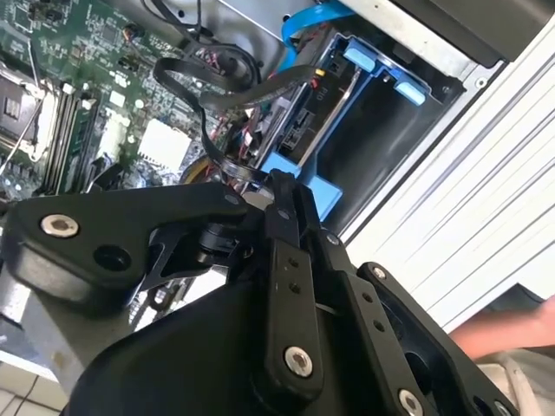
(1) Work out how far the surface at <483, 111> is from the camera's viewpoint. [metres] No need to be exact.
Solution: ~0.32 metres
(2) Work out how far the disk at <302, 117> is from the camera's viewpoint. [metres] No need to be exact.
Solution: ~0.20 metres
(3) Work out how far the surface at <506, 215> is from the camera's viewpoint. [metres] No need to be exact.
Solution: ~0.37 metres
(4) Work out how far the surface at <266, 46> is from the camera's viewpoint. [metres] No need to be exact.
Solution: ~0.31 metres
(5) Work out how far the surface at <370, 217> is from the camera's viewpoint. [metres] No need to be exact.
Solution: ~0.21 metres
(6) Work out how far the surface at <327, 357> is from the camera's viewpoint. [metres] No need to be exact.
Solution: ~0.08 metres
